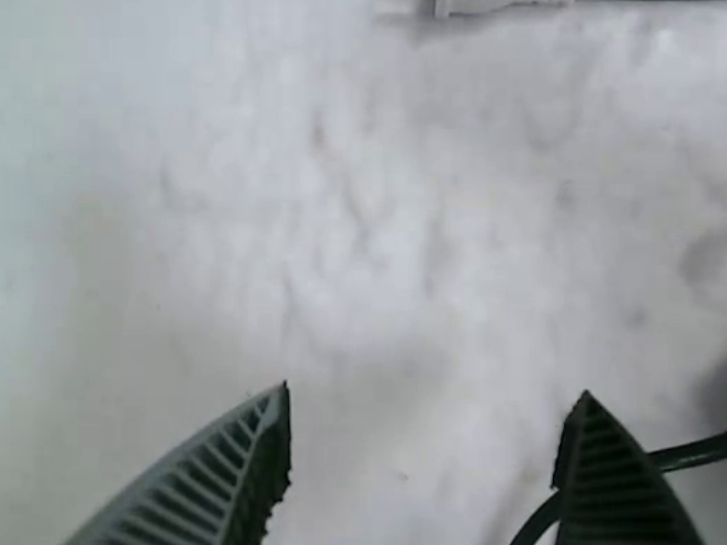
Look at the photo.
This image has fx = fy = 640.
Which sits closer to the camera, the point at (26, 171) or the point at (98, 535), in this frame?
The point at (98, 535).
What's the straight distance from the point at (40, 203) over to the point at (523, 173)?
154 millimeters.
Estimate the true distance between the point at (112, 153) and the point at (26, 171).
33 millimeters.
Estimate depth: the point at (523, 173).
178 millimeters.
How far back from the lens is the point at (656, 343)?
162 millimeters.
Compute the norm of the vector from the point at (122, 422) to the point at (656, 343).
147 millimeters.
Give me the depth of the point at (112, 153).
207 millimeters.
